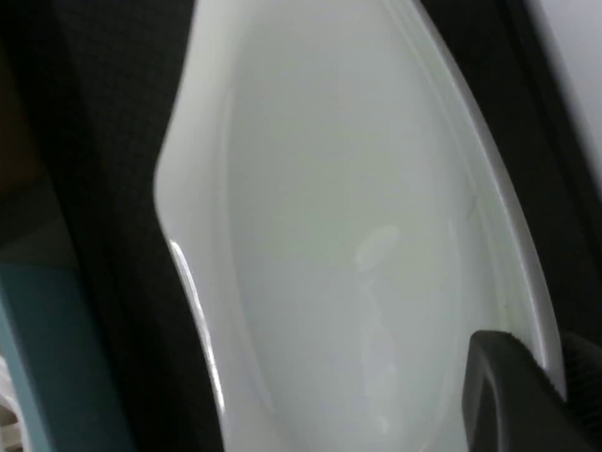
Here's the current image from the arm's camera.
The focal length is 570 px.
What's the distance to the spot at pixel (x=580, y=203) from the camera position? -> 24.5 cm.
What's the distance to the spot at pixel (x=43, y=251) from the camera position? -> 35.9 cm.
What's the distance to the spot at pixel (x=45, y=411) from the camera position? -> 29.8 cm.
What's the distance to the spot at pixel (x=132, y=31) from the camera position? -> 36.3 cm.
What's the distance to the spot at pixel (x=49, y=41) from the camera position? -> 39.9 cm.
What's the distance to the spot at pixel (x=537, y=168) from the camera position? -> 25.2 cm.
